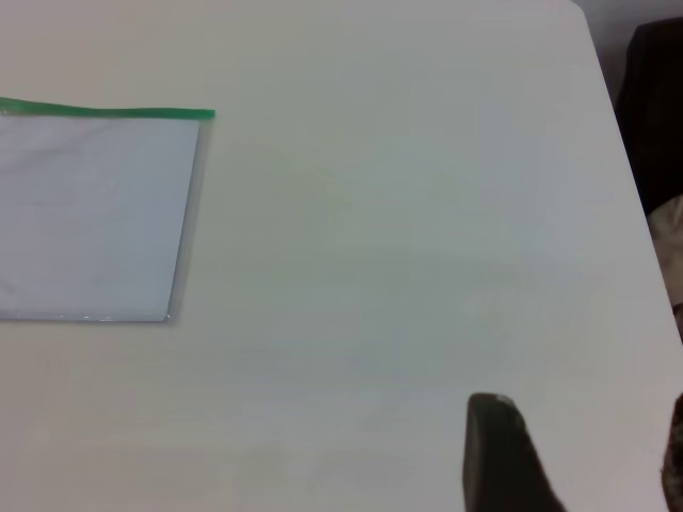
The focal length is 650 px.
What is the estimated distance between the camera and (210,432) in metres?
0.480

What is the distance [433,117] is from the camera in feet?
2.119

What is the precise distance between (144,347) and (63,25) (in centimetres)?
40.8

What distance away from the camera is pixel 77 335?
51.7 centimetres

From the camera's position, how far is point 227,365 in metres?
0.506

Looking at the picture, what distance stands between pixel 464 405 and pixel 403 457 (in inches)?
2.40

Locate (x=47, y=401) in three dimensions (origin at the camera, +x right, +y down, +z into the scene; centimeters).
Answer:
(-21.5, 10.5, 49.0)

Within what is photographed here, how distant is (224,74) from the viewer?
2.214 feet

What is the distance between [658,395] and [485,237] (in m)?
0.183

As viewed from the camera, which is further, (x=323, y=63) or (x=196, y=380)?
(x=323, y=63)

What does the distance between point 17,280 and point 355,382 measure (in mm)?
292

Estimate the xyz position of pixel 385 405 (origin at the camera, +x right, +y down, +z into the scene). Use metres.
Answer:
(0.038, 0.109, 0.491)

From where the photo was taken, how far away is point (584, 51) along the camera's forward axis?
69.9 centimetres

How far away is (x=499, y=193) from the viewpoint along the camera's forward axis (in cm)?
59.6

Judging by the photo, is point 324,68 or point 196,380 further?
point 324,68

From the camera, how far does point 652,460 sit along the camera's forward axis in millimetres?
469

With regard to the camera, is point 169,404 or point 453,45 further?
point 453,45

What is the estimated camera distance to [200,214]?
580mm

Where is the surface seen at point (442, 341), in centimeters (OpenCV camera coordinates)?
(8.5, 6.4, 51.8)

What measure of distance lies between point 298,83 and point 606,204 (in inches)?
12.65

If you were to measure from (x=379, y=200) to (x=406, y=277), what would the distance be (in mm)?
85
